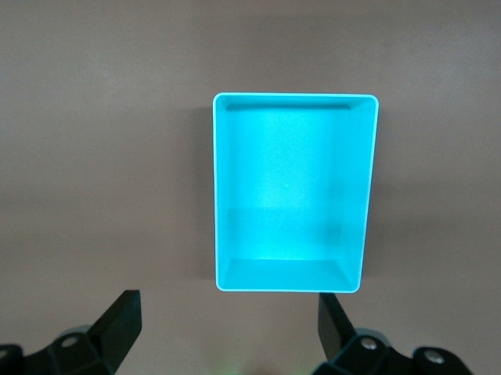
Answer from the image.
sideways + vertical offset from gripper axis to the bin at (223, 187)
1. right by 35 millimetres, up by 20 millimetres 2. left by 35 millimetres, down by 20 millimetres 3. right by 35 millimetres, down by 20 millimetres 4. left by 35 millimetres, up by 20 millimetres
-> 4. left by 35 millimetres, up by 20 millimetres
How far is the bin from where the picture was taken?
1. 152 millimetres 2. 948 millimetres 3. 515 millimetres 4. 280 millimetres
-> 3. 515 millimetres
